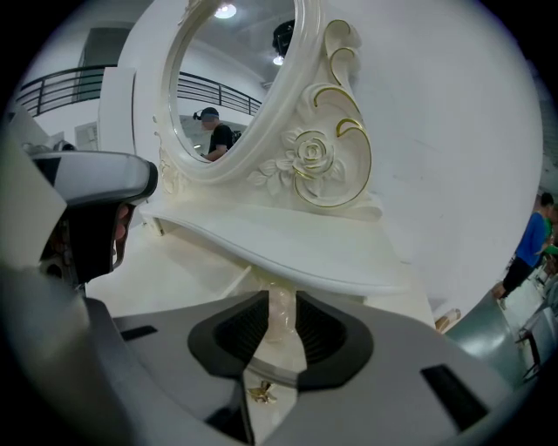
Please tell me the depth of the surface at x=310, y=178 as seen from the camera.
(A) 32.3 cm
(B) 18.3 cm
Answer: B
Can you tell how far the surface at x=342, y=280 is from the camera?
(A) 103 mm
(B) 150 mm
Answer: A
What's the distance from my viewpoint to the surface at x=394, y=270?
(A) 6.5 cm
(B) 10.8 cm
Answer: B
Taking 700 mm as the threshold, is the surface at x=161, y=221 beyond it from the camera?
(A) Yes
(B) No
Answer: B
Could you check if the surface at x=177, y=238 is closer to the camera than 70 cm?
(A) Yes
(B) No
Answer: A
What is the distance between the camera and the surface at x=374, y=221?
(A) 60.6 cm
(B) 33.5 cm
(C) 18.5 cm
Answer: C
